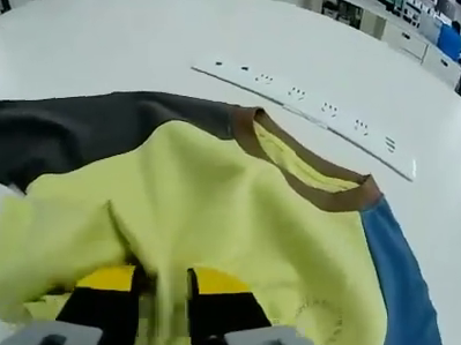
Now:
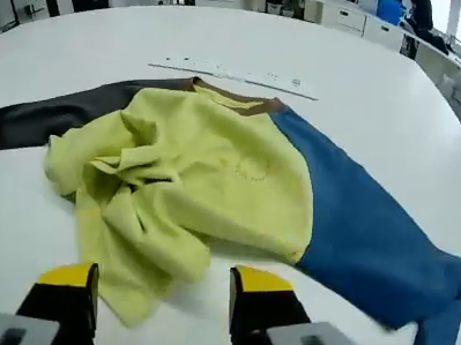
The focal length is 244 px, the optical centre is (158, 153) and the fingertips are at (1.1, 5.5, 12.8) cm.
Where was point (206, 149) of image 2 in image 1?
[255, 284]
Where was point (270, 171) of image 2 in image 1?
[338, 342]
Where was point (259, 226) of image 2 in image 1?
out of view
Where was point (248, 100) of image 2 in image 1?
[334, 175]
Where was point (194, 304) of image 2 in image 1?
out of view
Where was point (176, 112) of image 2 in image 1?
[218, 197]
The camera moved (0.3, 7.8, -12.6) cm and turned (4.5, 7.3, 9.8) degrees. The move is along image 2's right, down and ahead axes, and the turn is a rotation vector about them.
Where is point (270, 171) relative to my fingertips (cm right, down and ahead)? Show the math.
Match in image 1: (338, 342)
Lens distortion: too large to triangulate
Depth by eye ≈ 21.0 cm
Right of the camera ≈ 10.5 cm
Down from the camera ≈ 1.6 cm
Offset = (right, down, depth) - fingertips = (10.5, 1.6, 21.0) - (1.1, 5.5, 12.8) = (9.4, -3.9, 8.2) cm
If I closed now, would that point be between the fingertips? no
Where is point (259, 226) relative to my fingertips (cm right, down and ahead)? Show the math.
Match in image 1: out of view, so can't triangulate
Depth by eye ≈ 17.2 cm
Right of the camera ≈ 7.8 cm
Down from the camera ≈ 5.7 cm
Offset = (right, down, depth) - fingertips = (7.8, 5.7, 17.2) - (1.1, 5.5, 12.8) = (6.7, 0.2, 4.4) cm
If I closed now, would that point be between the fingertips? no
